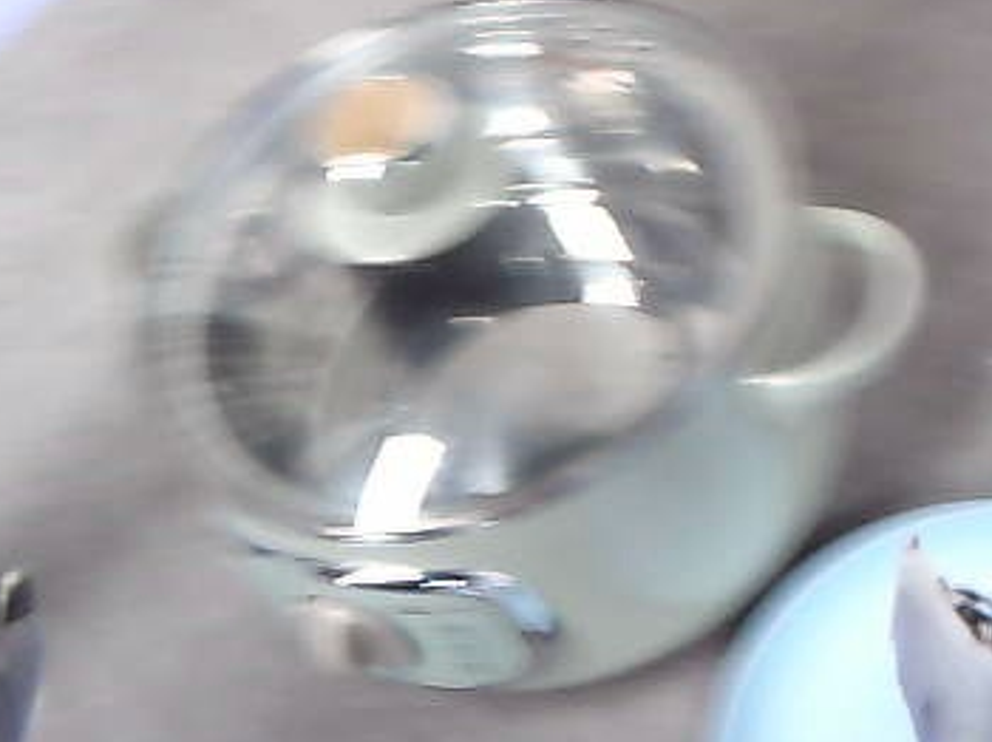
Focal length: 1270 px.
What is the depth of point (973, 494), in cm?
46.7
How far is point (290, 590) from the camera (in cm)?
42.3
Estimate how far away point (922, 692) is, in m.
0.102
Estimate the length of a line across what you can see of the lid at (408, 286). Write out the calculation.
Actual size ≈ 21.8 cm
Edges: (199, 431), (726, 68)
Size in the image = √((726 − 199)² + (431 − 68)²) = 640 px
